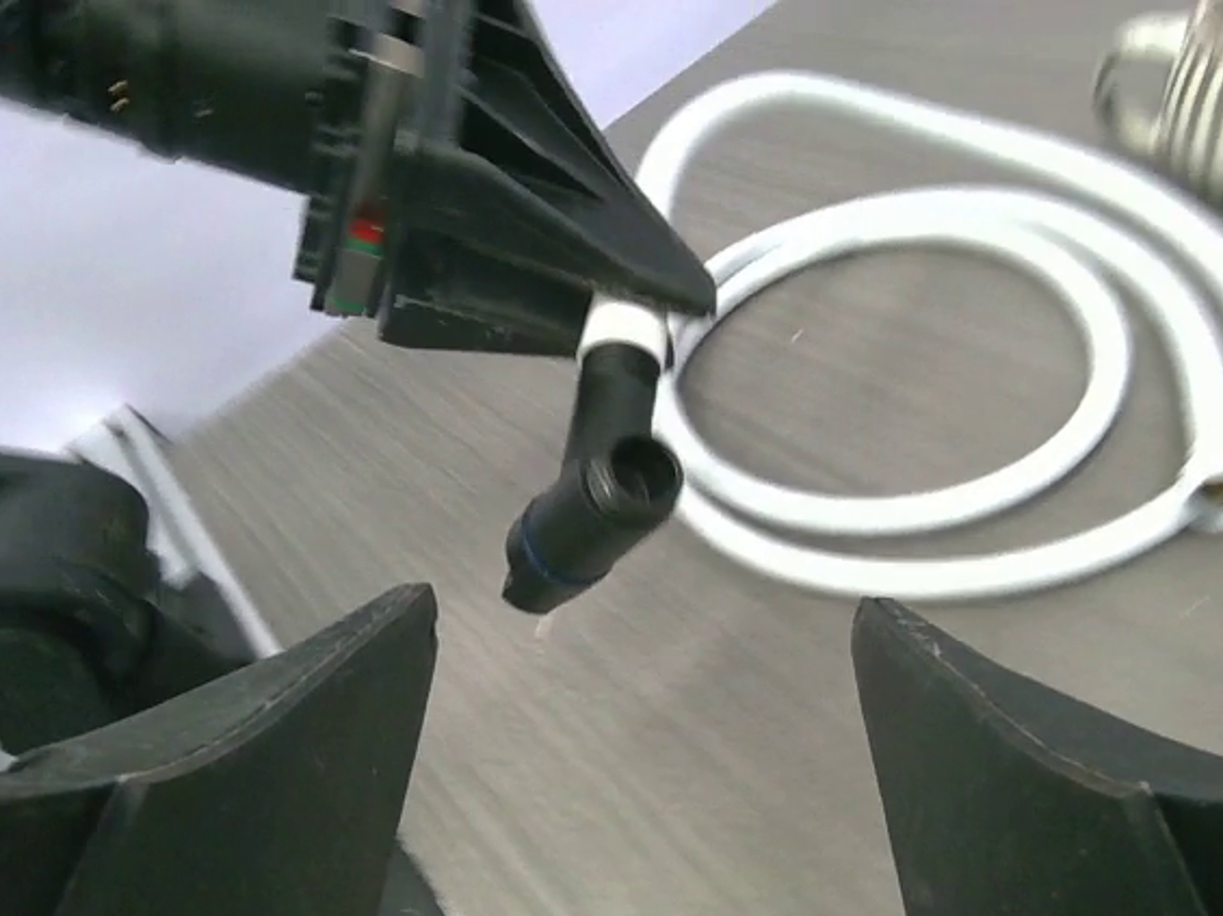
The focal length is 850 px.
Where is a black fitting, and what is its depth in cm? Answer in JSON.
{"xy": [615, 492], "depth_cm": 17.4}
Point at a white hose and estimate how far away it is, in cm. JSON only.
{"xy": [1063, 243], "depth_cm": 40.0}
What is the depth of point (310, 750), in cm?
10.1
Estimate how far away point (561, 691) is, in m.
0.34
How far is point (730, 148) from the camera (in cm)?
56.1
